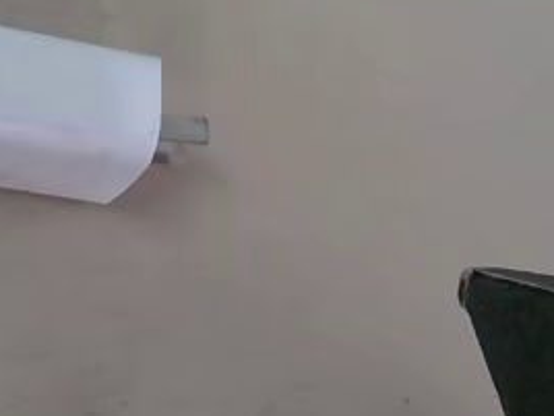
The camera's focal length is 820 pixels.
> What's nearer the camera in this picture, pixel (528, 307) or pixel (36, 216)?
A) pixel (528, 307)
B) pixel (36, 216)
A) pixel (528, 307)
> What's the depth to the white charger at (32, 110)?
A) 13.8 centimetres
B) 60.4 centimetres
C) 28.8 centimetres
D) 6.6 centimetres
A) 13.8 centimetres
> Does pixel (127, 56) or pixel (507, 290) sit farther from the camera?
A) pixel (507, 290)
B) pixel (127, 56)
B) pixel (127, 56)
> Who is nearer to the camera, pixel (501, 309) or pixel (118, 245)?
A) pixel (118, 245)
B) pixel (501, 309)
B) pixel (501, 309)
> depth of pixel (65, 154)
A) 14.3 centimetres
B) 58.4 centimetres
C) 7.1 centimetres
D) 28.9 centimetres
A) 14.3 centimetres
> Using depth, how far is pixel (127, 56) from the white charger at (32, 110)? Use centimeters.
2.4 centimetres
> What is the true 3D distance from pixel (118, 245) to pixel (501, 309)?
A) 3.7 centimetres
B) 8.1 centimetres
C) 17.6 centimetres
B) 8.1 centimetres
